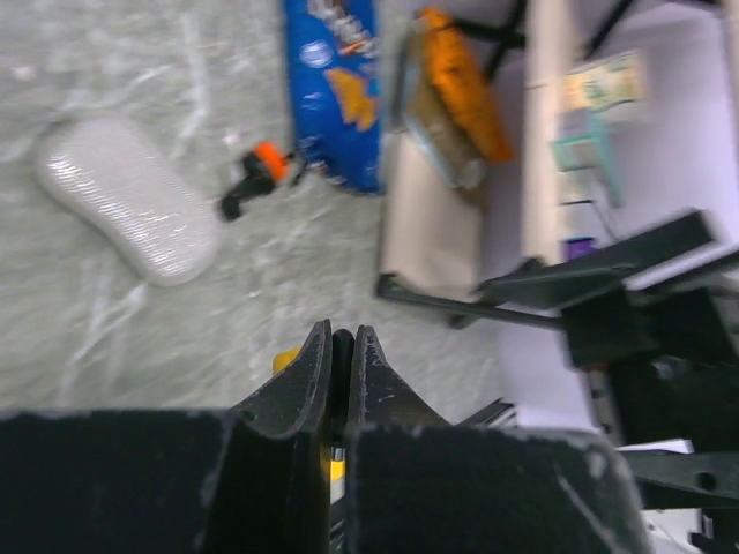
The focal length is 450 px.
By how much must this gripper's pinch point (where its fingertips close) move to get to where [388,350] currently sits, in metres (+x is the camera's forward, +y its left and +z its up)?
(0.492, -0.035, -0.082)

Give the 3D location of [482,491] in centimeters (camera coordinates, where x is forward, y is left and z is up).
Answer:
(3.2, -0.8, -1.5)

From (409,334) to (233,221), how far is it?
0.33m

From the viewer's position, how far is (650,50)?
76.9cm

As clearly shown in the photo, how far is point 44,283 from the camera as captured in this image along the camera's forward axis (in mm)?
327

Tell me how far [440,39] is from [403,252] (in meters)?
0.35

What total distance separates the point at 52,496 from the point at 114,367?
0.38 meters

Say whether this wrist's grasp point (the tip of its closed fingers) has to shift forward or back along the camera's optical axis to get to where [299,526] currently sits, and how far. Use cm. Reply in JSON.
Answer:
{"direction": "back", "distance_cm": 8.3}

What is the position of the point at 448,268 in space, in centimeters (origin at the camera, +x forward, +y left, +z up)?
(73.9, -13.1, 1.9)

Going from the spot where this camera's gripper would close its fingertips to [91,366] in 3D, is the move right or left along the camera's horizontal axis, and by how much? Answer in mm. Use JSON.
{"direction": "left", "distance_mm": 208}

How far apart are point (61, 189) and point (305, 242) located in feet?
0.84

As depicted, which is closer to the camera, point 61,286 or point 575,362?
point 575,362

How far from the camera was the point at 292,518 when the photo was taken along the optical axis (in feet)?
0.20

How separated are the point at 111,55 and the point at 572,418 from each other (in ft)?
3.06

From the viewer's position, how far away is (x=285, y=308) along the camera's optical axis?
50.2cm

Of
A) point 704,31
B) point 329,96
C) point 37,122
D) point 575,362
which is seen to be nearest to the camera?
point 575,362

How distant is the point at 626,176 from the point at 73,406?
877 mm

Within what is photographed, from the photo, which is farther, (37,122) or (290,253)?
(290,253)

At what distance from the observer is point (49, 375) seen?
325 mm

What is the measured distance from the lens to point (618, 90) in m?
0.58

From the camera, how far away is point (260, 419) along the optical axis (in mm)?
73

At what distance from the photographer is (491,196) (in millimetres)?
883

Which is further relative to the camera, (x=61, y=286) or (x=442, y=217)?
(x=442, y=217)

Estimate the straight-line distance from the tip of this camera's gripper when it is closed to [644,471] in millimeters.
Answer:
155

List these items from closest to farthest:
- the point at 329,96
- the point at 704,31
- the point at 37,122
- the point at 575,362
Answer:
1. the point at 575,362
2. the point at 37,122
3. the point at 329,96
4. the point at 704,31

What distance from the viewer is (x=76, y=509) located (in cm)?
3.1

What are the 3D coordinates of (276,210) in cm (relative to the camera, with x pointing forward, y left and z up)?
(50.4, 10.2, 7.7)
